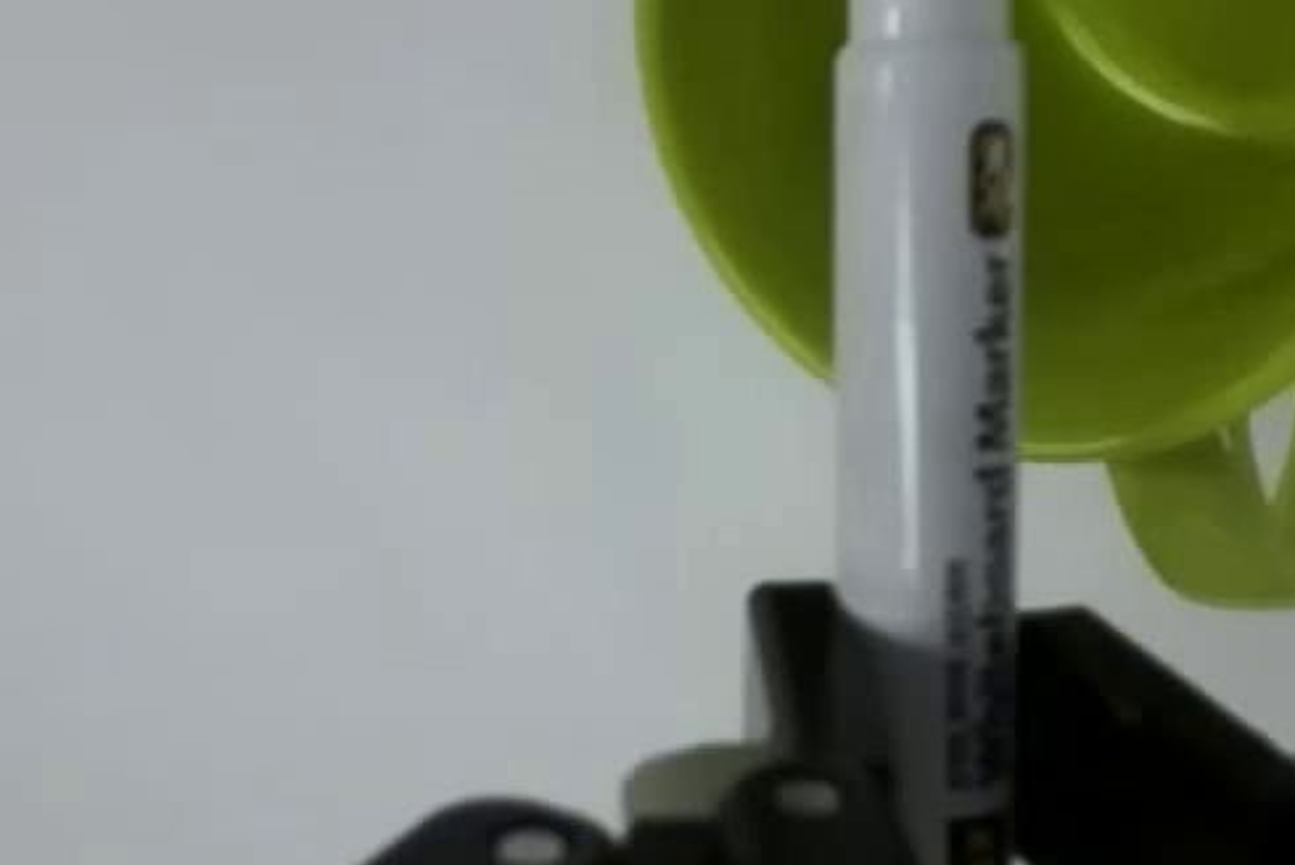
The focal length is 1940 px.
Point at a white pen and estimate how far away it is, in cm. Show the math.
Position in the image: (926, 268)
Endpoints: (839, 462), (1016, 462)
Size in pixels = 1016 - 839 = 177 px
Physical size ≈ 1.5 cm
Depth = focal length × physical size / size in pixels = 1940 × 1.5 / 177 = 16.4 cm
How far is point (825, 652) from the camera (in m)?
0.16
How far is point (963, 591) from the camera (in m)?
0.16
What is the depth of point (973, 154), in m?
0.16
